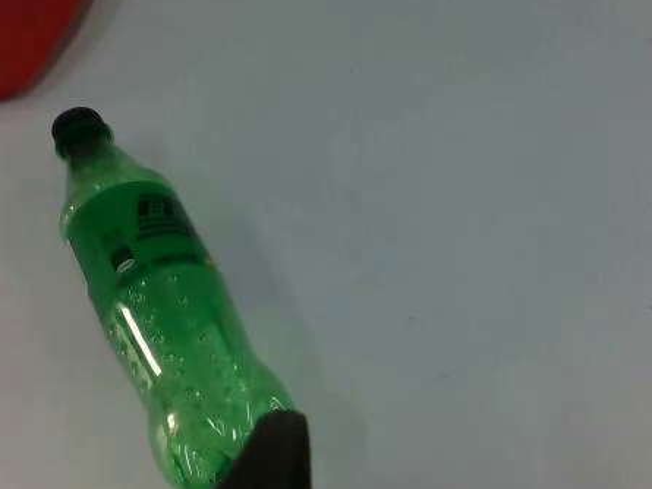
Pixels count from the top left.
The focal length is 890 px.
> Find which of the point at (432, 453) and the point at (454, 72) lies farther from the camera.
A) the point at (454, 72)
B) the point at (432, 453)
A)
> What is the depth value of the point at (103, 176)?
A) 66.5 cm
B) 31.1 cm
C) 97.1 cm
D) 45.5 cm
D)
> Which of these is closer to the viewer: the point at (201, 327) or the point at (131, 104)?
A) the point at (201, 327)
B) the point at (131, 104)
A)
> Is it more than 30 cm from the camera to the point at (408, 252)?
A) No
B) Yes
B)
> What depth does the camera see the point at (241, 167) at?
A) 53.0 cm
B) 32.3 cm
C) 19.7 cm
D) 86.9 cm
A)
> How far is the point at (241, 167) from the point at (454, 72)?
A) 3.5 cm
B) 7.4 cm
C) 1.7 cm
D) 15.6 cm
D)
